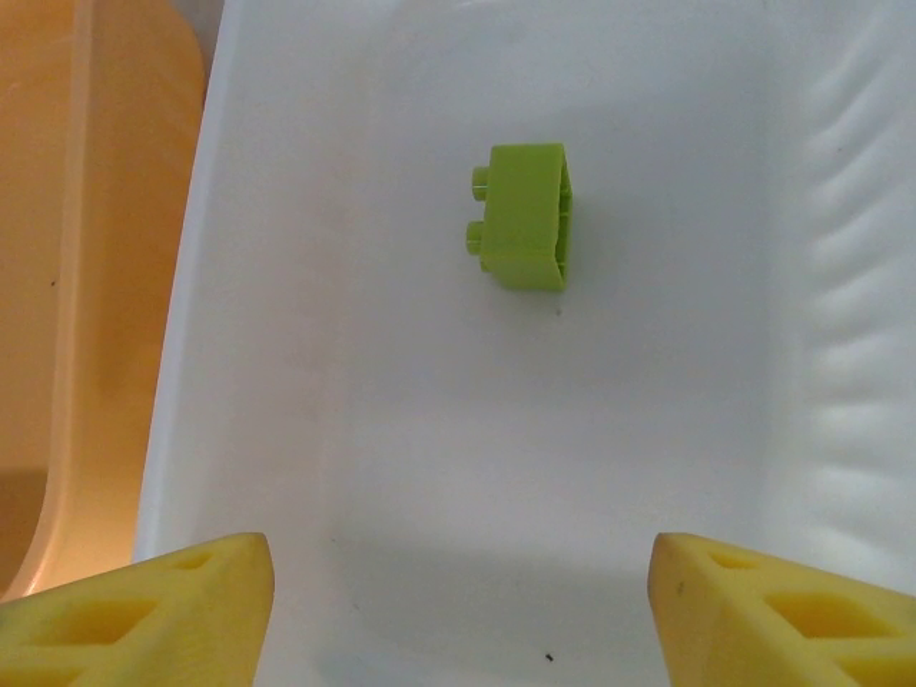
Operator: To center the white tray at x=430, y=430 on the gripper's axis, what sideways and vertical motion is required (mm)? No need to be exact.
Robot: 9 left; 25 down
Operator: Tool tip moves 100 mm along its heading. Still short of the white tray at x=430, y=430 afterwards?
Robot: Nope
